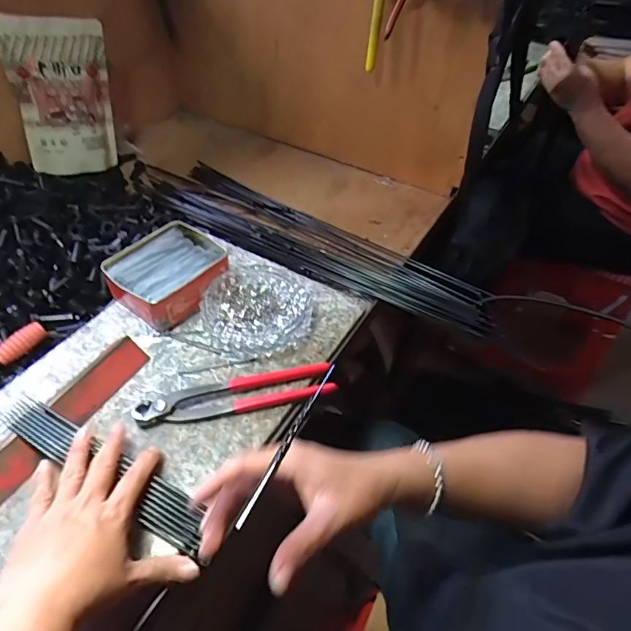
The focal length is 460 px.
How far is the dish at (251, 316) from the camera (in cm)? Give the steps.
Opposite edges: (202, 304), (315, 304)
True size across the line of sight ~ 13.2 cm
Apparent size = 315 - 202 = 113 px
Distance = focal length * true size / apparent size = 460 * 13.2 / 113 = 53.7 cm
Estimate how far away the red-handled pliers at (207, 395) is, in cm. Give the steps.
Opposite edges: (132, 412), (325, 374)
True size across the line of sight ~ 20.1 cm
Apparent size = sqrt((325 - 132)**2 + (412 - 374)**2) = 197 px
Distance = focal length * true size / apparent size = 460 * 20.1 / 197 = 46.9 cm
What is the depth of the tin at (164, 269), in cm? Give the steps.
Opposite edges: (196, 230), (133, 313)
True size across the line of sight ~ 12.7 cm
Apparent size = sqrt((196 - 133)**2 + (313 - 230)**2) = 104 px
Distance = focal length * true size / apparent size = 460 * 12.7 / 104 = 56.2 cm
